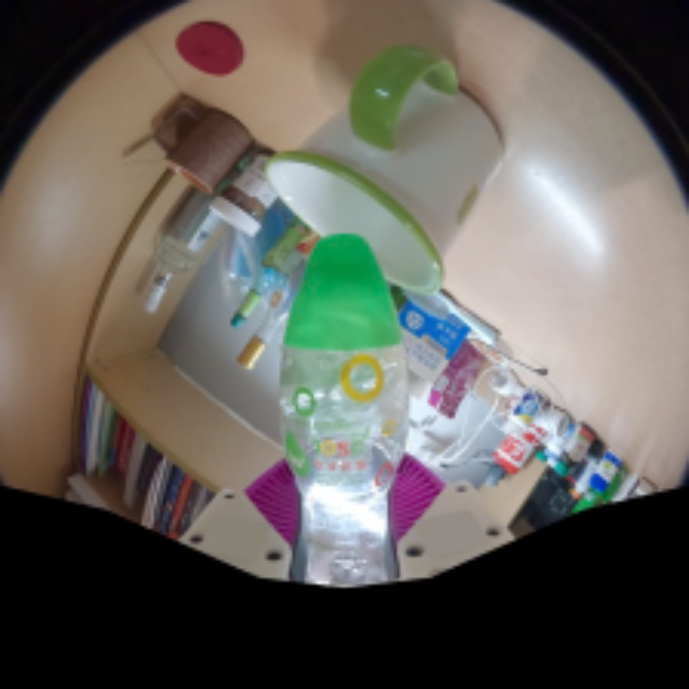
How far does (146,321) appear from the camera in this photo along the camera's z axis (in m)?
0.453

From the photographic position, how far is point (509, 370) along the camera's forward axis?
0.486 metres

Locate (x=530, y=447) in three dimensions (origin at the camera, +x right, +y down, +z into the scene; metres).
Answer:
(0.470, 0.264, 0.519)

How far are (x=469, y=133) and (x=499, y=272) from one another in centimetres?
17.6

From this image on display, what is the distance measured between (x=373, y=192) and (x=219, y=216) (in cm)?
40.2

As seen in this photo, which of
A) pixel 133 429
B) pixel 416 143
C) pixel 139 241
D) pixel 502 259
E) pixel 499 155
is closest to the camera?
pixel 416 143

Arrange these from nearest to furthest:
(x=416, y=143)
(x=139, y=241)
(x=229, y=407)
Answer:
(x=416, y=143) < (x=139, y=241) < (x=229, y=407)

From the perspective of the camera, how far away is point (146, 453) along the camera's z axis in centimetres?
33.4

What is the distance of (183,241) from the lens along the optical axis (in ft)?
1.148

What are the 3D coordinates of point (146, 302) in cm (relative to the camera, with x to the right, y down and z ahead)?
(-34.7, -7.0, 37.1)

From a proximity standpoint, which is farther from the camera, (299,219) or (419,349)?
(419,349)

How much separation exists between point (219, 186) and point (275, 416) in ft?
1.944

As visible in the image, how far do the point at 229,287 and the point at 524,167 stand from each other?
0.449 m

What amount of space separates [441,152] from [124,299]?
50.0cm

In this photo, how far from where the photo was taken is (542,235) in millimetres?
137

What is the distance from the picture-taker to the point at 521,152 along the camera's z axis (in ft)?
0.299

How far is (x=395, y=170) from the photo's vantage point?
0.073 meters

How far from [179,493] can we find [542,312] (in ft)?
1.935

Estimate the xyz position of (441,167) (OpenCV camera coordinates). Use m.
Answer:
(0.036, -0.066, 0.080)

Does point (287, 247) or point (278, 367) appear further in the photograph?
point (278, 367)

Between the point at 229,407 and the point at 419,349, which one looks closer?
the point at 419,349

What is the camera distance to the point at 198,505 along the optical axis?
379 mm

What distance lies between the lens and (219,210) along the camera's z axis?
0.293 meters
